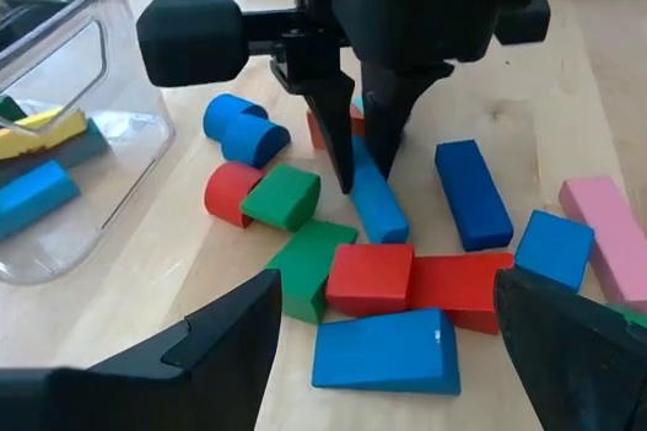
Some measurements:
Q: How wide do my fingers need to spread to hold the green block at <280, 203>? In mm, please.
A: 35 mm
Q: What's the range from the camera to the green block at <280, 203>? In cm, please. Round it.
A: 21 cm
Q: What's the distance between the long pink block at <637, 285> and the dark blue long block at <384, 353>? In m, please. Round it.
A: 0.12 m
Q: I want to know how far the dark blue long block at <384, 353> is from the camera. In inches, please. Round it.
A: 6 in
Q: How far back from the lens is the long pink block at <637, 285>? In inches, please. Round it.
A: 7 in
